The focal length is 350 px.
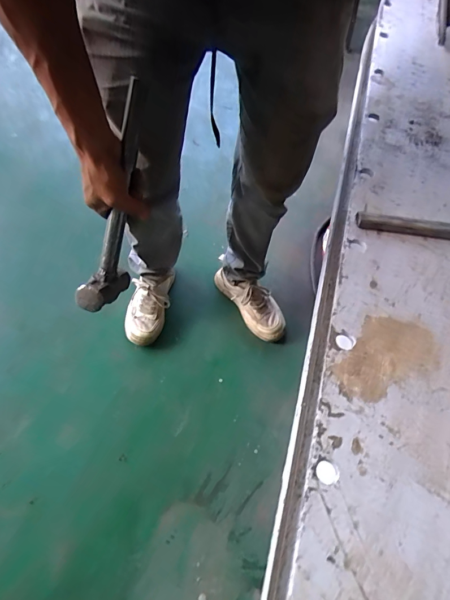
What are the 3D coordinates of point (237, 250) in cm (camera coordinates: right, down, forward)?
(3.2, -12.6, 89.0)

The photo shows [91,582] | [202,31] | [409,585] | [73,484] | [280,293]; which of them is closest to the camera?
[409,585]

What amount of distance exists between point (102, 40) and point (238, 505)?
907 mm

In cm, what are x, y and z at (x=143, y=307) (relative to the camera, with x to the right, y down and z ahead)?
(-22.1, 1.9, 96.0)

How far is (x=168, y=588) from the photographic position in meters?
0.74

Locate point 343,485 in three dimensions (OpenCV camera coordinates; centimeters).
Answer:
(11.6, 18.3, 34.8)

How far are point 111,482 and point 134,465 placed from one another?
6.1cm

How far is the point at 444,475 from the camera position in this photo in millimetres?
359

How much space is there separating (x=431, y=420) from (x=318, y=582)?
0.20 metres

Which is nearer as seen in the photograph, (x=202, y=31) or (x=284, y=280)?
(x=202, y=31)

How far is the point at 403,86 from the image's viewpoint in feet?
2.24

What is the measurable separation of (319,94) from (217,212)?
24.34 inches

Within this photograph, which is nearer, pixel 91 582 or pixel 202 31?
pixel 202 31

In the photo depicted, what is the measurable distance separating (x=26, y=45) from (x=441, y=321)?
0.56 metres

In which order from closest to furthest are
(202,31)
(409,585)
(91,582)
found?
(409,585) → (202,31) → (91,582)

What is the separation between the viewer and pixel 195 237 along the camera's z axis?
43.85 inches

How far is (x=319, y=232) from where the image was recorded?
118.8cm

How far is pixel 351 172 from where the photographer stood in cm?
69.4

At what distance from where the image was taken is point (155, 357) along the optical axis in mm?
989

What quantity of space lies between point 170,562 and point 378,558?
60.6 centimetres

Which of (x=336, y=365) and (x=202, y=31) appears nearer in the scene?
(x=336, y=365)

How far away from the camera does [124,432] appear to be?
0.87 m

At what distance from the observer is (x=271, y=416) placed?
902 mm
